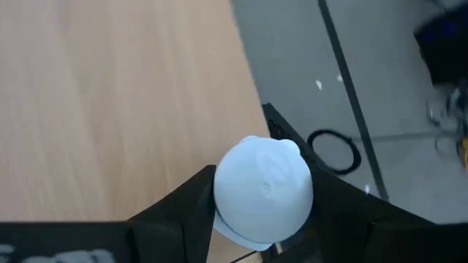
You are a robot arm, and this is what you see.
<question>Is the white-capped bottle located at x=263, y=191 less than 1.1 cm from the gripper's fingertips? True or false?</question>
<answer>False.</answer>
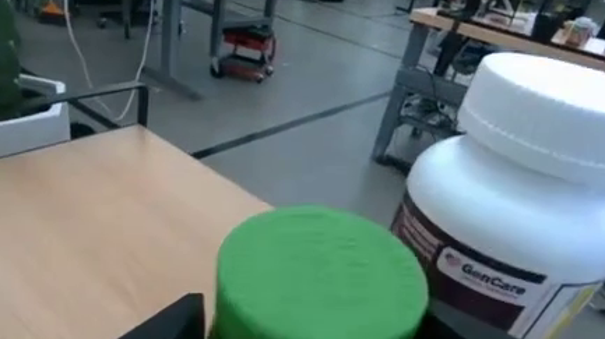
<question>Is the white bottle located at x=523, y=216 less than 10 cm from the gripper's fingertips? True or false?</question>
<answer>True.</answer>
